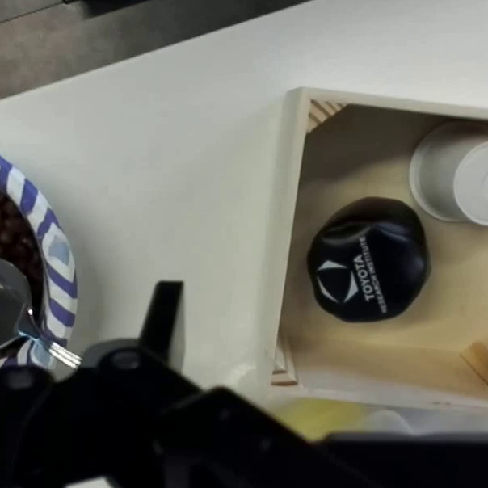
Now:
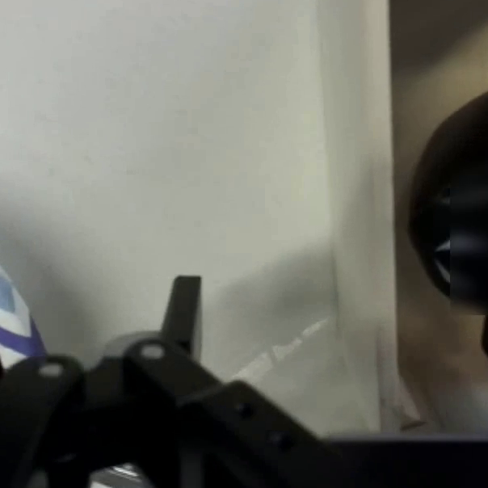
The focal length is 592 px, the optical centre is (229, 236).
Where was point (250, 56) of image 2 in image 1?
[236, 151]
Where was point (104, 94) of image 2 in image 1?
[146, 153]
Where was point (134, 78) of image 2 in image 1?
[166, 148]
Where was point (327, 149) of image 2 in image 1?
[269, 215]
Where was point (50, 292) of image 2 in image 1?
[79, 265]
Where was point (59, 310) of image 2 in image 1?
[82, 278]
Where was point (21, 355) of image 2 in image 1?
[64, 292]
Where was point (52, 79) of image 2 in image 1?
[118, 137]
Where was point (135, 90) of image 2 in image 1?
[165, 155]
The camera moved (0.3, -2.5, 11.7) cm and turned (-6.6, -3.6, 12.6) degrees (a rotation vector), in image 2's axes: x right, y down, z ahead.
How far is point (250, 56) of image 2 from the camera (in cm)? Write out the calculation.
Match in image 1: (236, 151)
Lens distortion: small
Corrected for the turn = (236, 151) rotated by (6.6, 3.6, -12.6) degrees = (247, 77)
Disparity in y = 77 − 56 = 21 px
Pixels from centre = 77 − 236 = -159 px
Depth = (focal length × move down − pixels from centre × move ahead) / disparity = (592 × (-2.5) − (-159) × 11.7) / 21 = (-1480 − (-1860.3)) / 21 = 380.3 / 21 = 18.1 cm
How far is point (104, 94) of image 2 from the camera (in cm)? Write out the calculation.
Match in image 1: (146, 153)
Lens distortion: small
Corrected for the turn = (146, 153) rotated by (6.6, 3.6, -12.6) degrees = (158, 100)
Disparity in x = 158 − 104 = 54 px
Pixels from centre = 158 − 229 = -71 px
Depth = (focal length × move right − pixels from centre × move ahead) / disparity = (592 × 0.3 − (-71) × 11.7) / 54 = (177.6 − (-830.7)) / 54 = 1008.3 / 54 = 18.7 cm
